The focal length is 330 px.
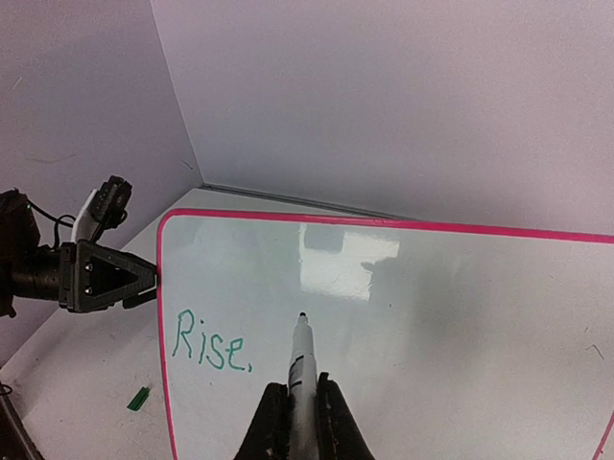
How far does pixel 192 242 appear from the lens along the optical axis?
0.812 feet

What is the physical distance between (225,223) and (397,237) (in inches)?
4.79

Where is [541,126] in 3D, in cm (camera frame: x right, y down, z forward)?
(40.1, -17.5, 43.0)

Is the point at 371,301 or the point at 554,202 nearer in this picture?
the point at 371,301

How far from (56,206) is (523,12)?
3.073ft

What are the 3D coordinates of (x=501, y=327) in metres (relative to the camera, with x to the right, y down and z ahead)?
(0.141, 0.067, 0.196)

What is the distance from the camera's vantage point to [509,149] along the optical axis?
0.487 m

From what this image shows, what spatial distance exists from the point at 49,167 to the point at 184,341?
572 mm

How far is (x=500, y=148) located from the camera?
495 mm

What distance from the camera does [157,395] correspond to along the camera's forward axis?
416 mm

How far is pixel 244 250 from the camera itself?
0.779 feet

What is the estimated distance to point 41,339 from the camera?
526mm

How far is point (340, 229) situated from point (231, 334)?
11.7 cm

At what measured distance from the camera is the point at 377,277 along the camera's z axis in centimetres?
21.6

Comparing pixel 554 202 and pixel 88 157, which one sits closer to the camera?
pixel 554 202

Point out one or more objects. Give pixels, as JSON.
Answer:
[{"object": "white marker pen", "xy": [299, 359]}]

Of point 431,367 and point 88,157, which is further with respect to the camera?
point 88,157

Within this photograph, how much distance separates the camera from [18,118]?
0.466m
